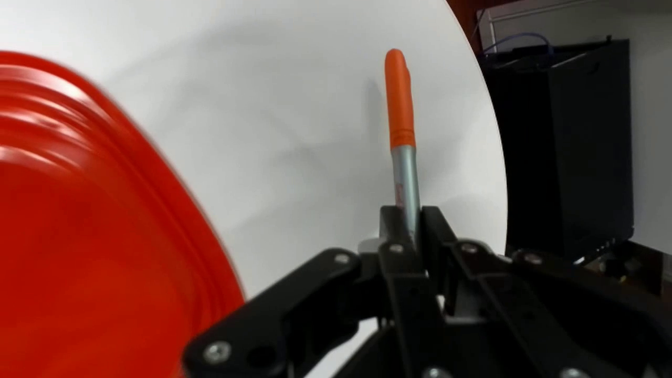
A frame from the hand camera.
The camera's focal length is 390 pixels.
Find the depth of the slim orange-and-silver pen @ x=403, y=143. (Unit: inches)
7 inches
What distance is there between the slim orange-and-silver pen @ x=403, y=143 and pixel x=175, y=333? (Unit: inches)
8 inches
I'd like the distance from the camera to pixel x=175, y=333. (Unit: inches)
10 inches
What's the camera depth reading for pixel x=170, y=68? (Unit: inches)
9 inches
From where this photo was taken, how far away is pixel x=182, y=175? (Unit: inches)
9 inches
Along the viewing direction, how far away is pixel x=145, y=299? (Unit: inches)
9 inches
